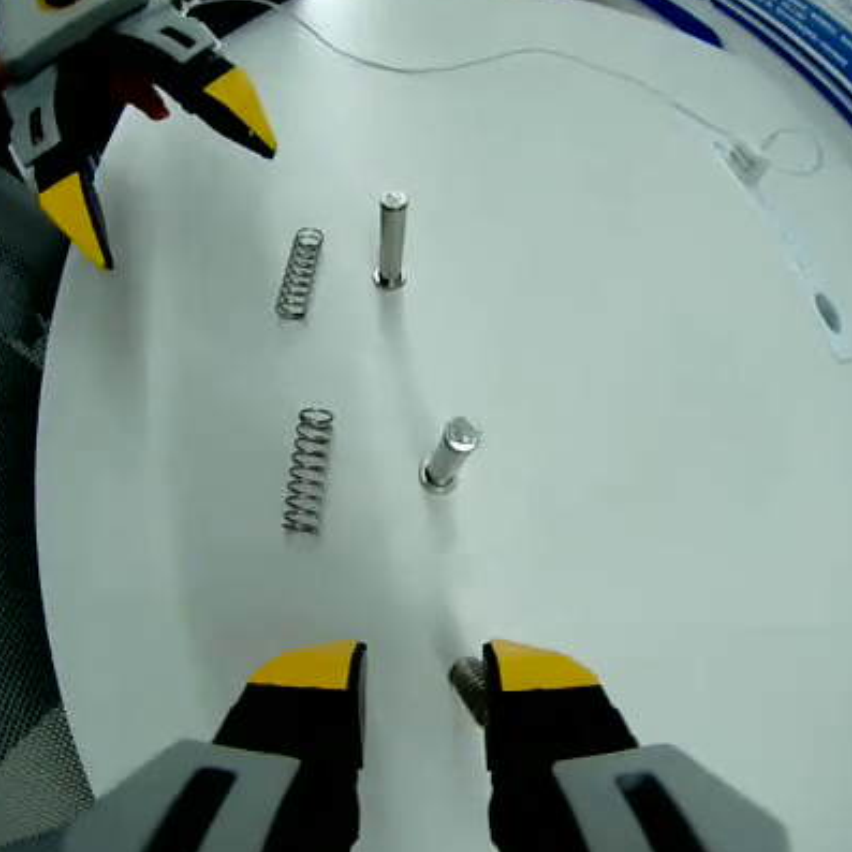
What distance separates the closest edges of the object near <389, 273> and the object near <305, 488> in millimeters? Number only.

72

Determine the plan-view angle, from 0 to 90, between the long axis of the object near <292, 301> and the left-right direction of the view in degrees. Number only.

85

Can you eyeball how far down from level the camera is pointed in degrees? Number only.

70

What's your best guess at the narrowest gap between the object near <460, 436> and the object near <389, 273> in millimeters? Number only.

94

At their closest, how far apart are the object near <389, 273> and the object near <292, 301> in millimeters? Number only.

29

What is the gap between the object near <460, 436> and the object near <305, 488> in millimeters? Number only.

40

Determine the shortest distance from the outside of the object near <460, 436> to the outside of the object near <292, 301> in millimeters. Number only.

95

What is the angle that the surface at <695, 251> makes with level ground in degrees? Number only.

0

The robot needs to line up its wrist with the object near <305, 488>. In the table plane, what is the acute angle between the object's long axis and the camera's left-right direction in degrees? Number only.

86

